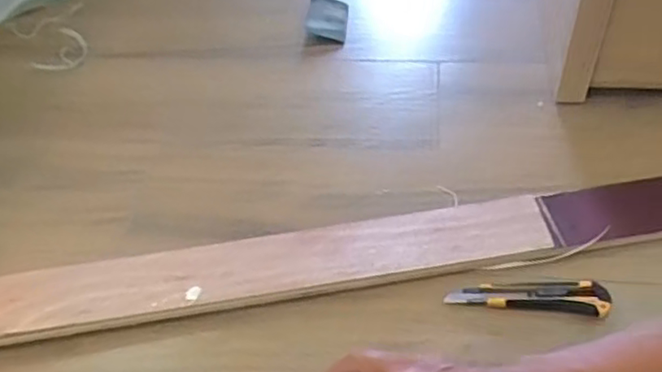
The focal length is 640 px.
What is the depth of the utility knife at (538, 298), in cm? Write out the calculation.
Edges: (448, 293), (611, 308)
Real span across the line of sight ≈ 18.1 cm
Apparent span = √((611 - 448)² + (308 - 293)²) = 164 px
Depth = focal length · real span / apparent span = 640 · 18.1 / 164 = 70.6 cm
